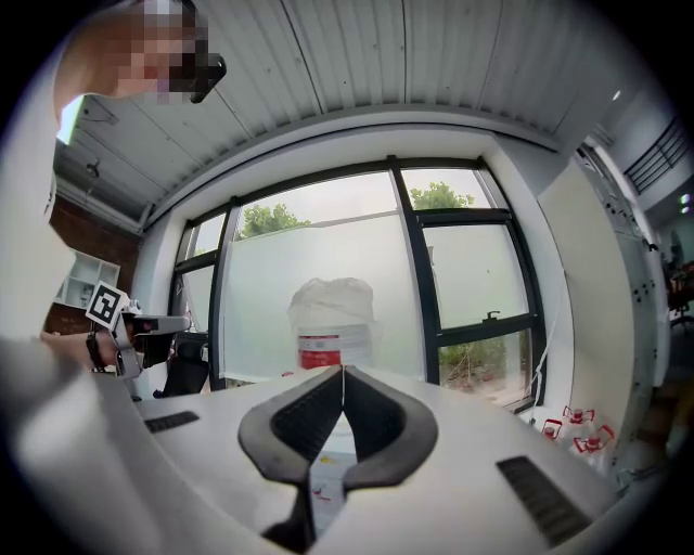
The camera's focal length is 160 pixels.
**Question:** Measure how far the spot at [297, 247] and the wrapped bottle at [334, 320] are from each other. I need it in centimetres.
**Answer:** 95.5

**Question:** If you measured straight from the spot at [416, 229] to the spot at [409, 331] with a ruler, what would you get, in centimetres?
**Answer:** 66.6

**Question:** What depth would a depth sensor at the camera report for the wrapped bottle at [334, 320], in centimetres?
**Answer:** 42.8

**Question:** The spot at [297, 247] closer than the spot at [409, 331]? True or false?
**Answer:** false

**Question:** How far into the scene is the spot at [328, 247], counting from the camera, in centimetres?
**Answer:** 118.7

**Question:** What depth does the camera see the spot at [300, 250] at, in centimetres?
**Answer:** 122.2

